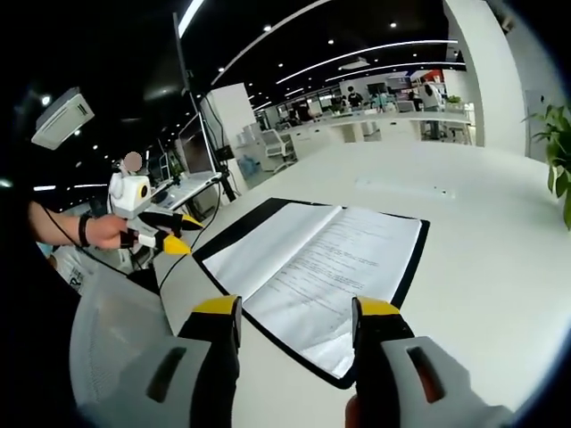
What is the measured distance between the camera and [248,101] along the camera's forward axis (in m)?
4.241

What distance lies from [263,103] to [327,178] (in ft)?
18.341

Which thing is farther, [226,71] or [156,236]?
[226,71]

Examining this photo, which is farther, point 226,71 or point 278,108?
point 278,108

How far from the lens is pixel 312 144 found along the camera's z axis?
8.865ft

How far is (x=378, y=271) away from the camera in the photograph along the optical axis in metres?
0.245

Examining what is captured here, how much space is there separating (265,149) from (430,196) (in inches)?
136.38

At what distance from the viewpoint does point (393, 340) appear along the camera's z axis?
0.194 ft

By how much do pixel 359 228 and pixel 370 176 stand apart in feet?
0.928

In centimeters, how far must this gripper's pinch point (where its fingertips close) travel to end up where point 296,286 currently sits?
14.8

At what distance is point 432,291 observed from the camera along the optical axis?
0.187 meters

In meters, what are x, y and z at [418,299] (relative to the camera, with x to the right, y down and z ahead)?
(0.163, 0.105, 0.188)

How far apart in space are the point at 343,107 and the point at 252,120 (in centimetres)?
266.8

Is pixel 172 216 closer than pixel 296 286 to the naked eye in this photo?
No

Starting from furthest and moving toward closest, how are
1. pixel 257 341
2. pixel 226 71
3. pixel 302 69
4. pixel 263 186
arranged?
1. pixel 302 69
2. pixel 226 71
3. pixel 263 186
4. pixel 257 341

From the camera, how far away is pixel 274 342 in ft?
0.667

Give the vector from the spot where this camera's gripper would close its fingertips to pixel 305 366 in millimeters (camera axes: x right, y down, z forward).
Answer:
(10, 108, 40)

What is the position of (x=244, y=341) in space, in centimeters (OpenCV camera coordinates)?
(-6.6, 17.1, 21.3)

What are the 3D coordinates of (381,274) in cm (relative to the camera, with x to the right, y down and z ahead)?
(12.6, 8.0, 24.0)

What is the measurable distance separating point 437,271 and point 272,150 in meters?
3.472

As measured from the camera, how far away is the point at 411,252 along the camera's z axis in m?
0.252

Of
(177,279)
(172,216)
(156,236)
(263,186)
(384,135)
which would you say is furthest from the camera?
(384,135)

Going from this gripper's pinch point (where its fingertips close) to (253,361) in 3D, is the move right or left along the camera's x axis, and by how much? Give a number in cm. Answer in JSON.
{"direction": "left", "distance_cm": 5.4}

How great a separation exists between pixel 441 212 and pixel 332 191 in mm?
311

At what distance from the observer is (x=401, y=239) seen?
28.3 centimetres

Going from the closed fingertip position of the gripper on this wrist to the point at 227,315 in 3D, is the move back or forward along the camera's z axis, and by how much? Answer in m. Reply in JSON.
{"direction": "back", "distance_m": 0.044}

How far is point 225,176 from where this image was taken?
2.319 ft
